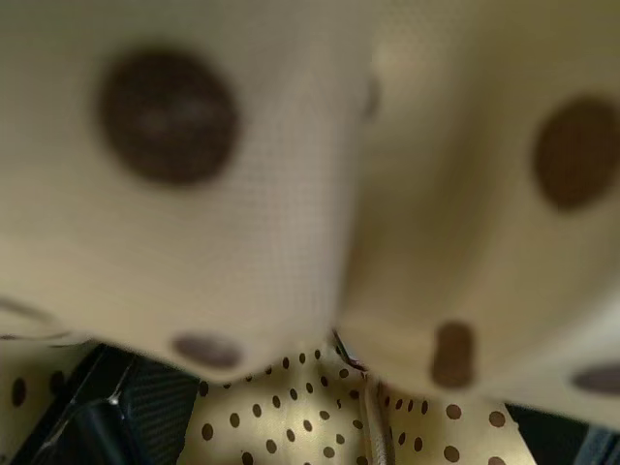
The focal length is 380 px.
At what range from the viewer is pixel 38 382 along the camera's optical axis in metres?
0.054

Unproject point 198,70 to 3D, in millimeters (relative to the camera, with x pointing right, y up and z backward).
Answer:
(-10, 15, -35)

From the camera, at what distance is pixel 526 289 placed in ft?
0.131

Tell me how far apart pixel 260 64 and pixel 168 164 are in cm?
1.3

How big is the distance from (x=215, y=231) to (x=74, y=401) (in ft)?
0.120

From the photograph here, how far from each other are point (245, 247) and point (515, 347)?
0.105 feet

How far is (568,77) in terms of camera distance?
0.122 feet

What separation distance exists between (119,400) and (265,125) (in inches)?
1.81

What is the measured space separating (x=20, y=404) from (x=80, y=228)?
29 mm

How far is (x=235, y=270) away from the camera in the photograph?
0.043 metres

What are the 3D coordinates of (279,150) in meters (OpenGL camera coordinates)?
(-0.003, 0.008, -0.038)

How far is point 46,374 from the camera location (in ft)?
0.184

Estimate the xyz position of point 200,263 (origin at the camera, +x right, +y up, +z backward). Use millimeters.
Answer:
(-12, -3, -43)

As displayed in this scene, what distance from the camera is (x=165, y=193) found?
39mm

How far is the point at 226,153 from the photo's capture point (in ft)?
0.122

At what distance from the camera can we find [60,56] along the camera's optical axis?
0.117 ft

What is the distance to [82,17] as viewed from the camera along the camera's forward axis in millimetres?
35
